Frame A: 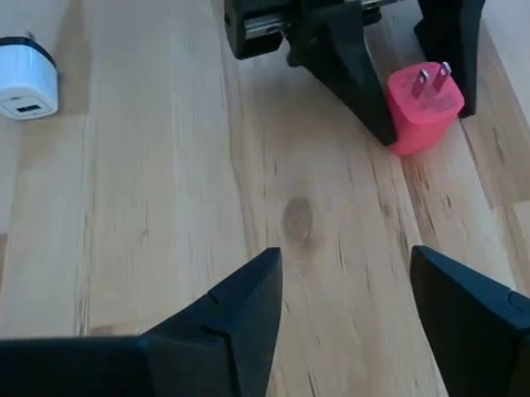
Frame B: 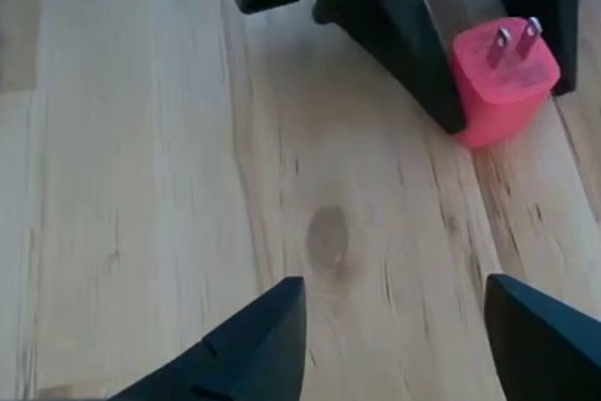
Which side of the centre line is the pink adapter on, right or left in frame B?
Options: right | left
right
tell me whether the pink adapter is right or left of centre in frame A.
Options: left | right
right
